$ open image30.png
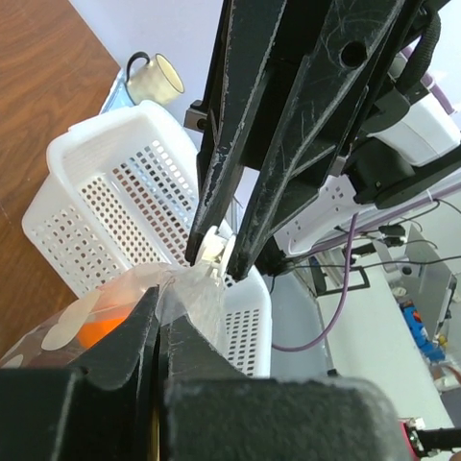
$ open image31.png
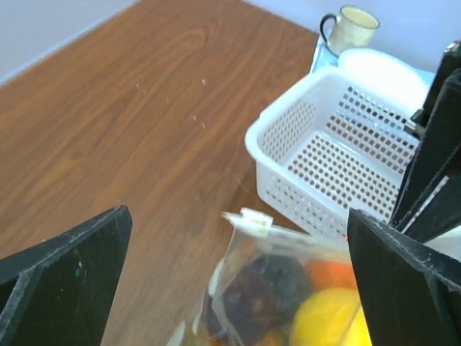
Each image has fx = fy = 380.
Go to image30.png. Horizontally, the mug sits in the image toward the left.
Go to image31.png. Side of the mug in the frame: right.
